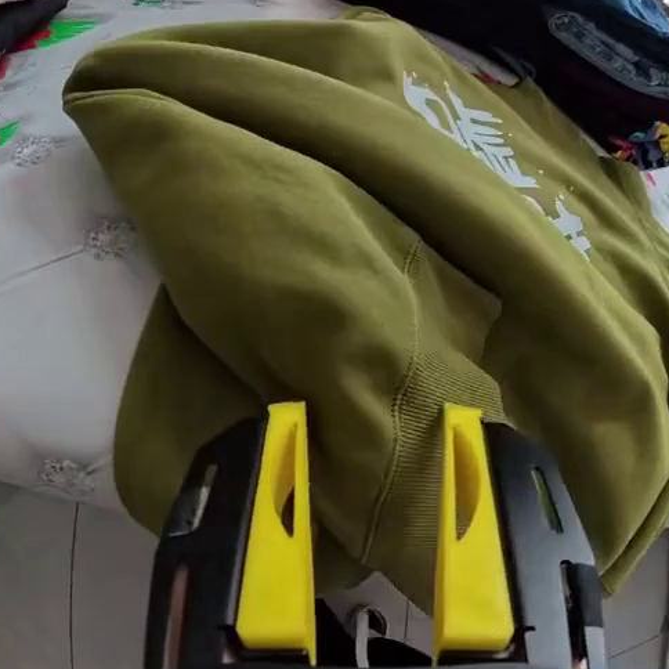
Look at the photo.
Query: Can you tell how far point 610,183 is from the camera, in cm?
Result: 52.5
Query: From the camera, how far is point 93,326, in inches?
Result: 8.2
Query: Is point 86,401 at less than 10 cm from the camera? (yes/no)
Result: No.
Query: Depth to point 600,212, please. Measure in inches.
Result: 17.6
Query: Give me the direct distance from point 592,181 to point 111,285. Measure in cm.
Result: 62.5
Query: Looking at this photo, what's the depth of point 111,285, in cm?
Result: 22.3
